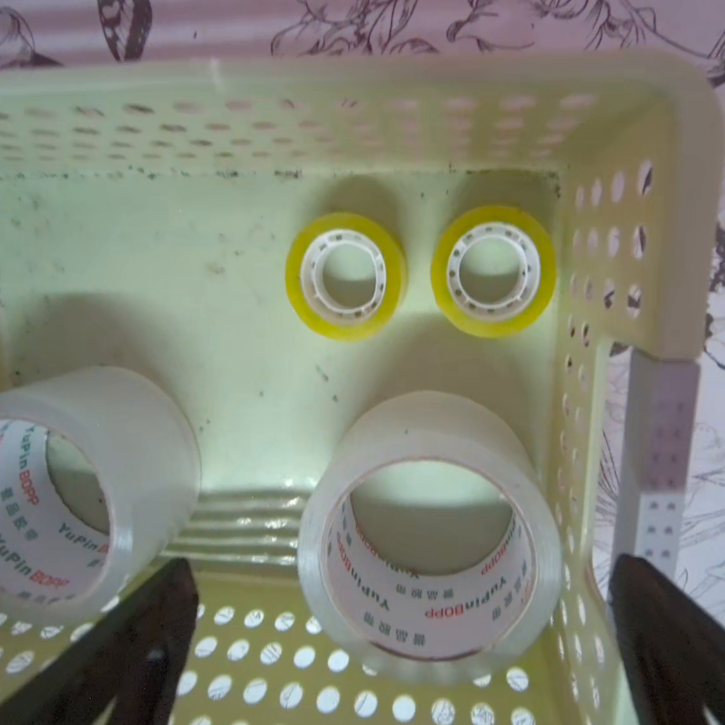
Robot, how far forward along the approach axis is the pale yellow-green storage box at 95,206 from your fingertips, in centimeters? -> About 13.9 cm.
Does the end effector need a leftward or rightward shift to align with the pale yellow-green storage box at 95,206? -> Should be left.
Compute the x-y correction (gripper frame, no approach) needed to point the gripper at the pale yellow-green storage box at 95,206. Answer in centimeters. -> It's 14.3 cm to the left and 4.9 cm up.
